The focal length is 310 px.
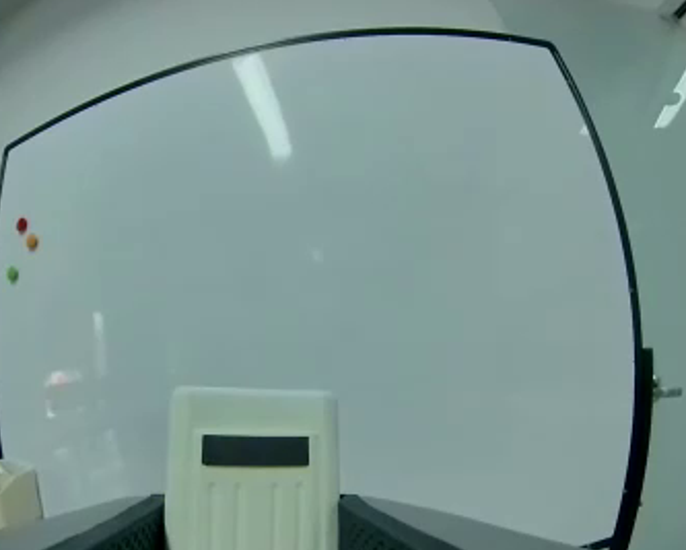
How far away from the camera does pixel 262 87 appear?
495 mm

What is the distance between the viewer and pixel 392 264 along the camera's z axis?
0.430 meters

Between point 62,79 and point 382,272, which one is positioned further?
point 62,79

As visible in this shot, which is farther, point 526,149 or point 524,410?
point 526,149

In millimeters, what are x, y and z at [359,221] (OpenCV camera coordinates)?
(23, -74, 443)

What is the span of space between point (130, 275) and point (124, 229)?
0.267ft

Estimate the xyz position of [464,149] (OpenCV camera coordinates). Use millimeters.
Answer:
(186, -191, 478)

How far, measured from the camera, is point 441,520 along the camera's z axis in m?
0.073

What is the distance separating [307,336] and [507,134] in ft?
1.459

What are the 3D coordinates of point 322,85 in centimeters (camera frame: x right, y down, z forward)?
(-2.2, -31.2, 49.6)

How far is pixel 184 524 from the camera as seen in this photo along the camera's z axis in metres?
0.068

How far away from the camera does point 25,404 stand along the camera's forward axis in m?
0.350

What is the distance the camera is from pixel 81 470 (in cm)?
33.1

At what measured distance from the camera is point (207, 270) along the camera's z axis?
16.49 inches

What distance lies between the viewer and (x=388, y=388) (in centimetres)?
39.0

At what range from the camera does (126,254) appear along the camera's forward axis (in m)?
0.421

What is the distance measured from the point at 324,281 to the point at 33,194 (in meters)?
0.618

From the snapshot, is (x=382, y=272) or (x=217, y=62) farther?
(x=217, y=62)

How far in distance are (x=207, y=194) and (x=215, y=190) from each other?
14 mm

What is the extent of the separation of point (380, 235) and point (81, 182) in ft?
1.753

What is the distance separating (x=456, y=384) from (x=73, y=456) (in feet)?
2.038

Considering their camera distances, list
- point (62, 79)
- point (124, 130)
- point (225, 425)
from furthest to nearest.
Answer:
1. point (62, 79)
2. point (124, 130)
3. point (225, 425)

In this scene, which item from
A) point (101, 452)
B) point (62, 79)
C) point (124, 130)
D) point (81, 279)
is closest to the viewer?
point (101, 452)
